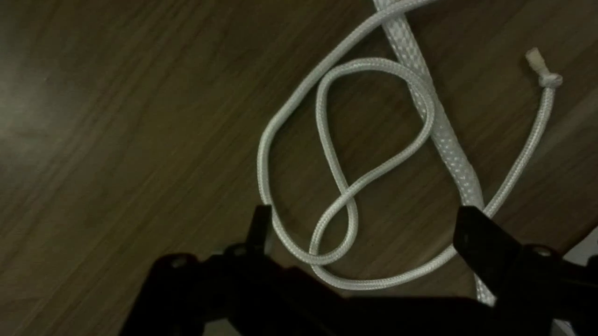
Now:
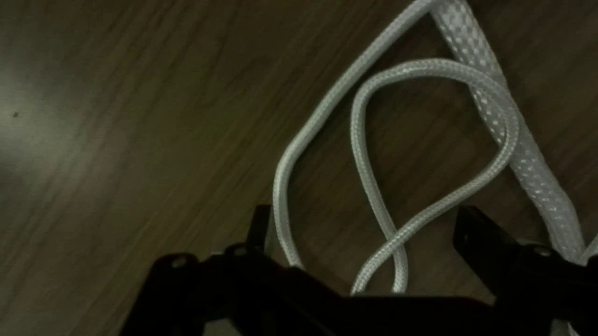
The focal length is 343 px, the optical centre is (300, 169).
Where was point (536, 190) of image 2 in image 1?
[451, 163]
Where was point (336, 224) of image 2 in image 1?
[304, 183]
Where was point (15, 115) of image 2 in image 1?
[46, 79]
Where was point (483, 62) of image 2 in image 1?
[416, 66]
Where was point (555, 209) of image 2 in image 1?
[464, 177]
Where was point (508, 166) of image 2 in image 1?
[433, 144]
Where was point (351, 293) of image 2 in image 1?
[312, 239]
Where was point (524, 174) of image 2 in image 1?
[443, 151]
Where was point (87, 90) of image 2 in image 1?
[110, 63]
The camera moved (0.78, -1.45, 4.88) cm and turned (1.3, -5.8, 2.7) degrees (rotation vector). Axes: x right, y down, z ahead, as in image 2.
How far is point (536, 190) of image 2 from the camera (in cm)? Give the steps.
Match in image 1: (451, 163)
Lens distortion: small
With the camera's turn undone = (451, 163) rotated by (-1.3, 5.8, -2.7) degrees = (494, 162)
Shift in x = 494 − 536 = -42 px
Pixels from centre = 494 − 300 = 194 px
Depth = (focal length × move right − pixels from centre × move ahead) ÷ shift = (343 × 0.78 − 194 × 4.88) ÷ (-42) = (267.54 − 946.72) ÷ (-42) = -679.18 ÷ (-42) = 16.2 cm
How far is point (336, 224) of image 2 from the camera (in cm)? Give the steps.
Match in image 1: (304, 183)
Lens distortion: small
With the camera's turn undone = (304, 183) rotated by (-1.3, 5.8, -2.7) degrees = (340, 190)
Shift in y = 190 − 224 = -34 px
Pixels from centre = 190 − 169 = 21 px
Depth = (focal length × move down − pixels from centre × move ahead) ÷ shift = (343 × (-1.45) − 21 × 4.88) ÷ (-34) = (-497.35 − 102.48) ÷ (-34) = -599.83 ÷ (-34) = 17.6 cm
